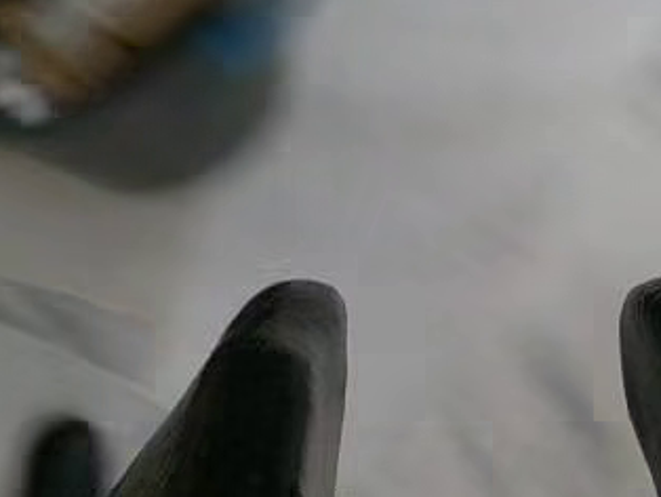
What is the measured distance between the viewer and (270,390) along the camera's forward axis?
0.07 metres

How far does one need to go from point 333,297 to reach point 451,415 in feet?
1.79

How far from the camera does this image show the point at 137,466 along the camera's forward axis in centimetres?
6.6

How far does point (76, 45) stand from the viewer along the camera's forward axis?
0.47m

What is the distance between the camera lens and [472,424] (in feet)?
2.04

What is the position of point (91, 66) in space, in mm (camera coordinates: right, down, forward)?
(-130, -99, 467)

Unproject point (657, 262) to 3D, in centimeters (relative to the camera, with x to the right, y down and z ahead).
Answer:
(24.1, 1.0, 62.5)

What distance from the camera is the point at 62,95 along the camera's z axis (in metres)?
0.45

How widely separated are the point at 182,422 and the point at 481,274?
58.3 cm

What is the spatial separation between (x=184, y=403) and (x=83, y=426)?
62.2 centimetres

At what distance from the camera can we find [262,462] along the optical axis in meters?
0.06

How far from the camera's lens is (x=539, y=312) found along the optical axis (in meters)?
0.63

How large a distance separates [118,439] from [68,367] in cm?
7.1

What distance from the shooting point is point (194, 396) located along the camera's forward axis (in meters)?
0.07

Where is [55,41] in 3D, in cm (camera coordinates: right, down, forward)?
(-15.4, -11.6, 48.2)

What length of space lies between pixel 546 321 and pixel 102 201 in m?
0.37

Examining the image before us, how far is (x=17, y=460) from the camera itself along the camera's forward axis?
2.184 feet
